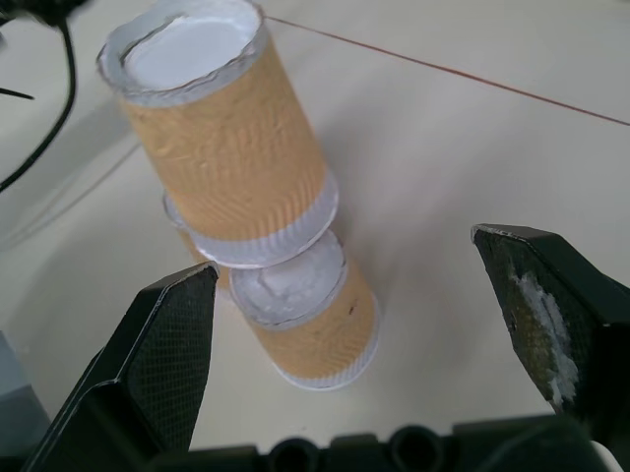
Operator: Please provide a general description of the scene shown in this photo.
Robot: Tan and white cylindrical objects resembling paper cups are arranged in a stack on a pale surface. The dark jaws of a gripper are open on either side in the foreground. A black cable is visible at the upper left, and a thin reddish-brown line crosses the surface at the upper right.
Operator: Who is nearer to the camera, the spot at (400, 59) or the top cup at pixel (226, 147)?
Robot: the top cup at pixel (226, 147)
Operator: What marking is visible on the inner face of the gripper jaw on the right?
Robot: It bears a worn, whitish patch.
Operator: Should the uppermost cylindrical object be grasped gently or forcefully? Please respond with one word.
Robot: Gently
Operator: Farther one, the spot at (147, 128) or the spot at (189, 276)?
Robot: the spot at (147, 128)
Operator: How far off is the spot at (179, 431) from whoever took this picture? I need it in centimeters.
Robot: 7.0 cm
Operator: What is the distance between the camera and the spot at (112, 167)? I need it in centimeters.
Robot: 34.0 cm
